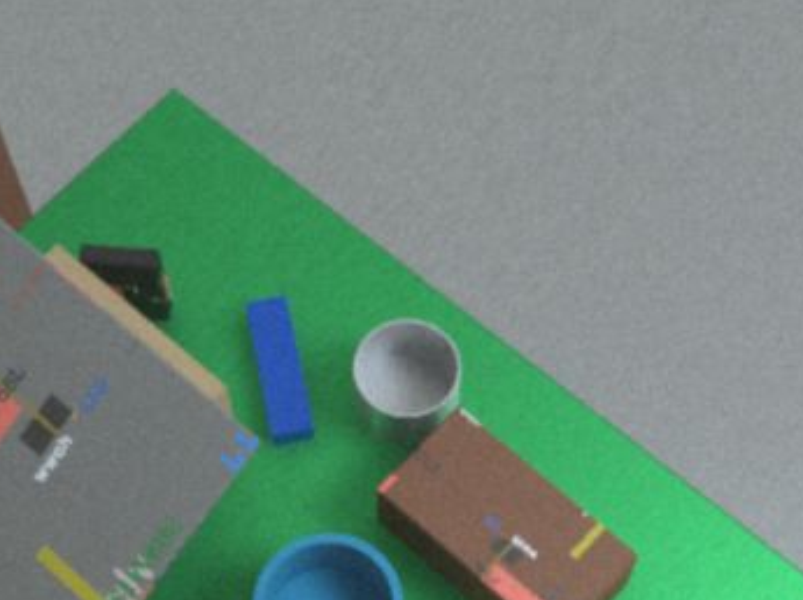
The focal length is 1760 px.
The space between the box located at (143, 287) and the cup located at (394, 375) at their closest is 96 millimetres.
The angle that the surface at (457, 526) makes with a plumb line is 90 deg.
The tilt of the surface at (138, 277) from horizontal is 89 deg.
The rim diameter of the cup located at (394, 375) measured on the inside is 46 millimetres.
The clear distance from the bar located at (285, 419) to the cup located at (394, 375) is 22 millimetres.
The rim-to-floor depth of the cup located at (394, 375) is 35 millimetres.
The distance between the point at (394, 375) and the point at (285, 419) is 58 millimetres.
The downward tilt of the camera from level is 63 deg.
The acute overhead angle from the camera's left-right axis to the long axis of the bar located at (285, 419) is 78 deg.
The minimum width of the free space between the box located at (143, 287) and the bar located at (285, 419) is 37 millimetres.
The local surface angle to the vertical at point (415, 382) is 90 deg.
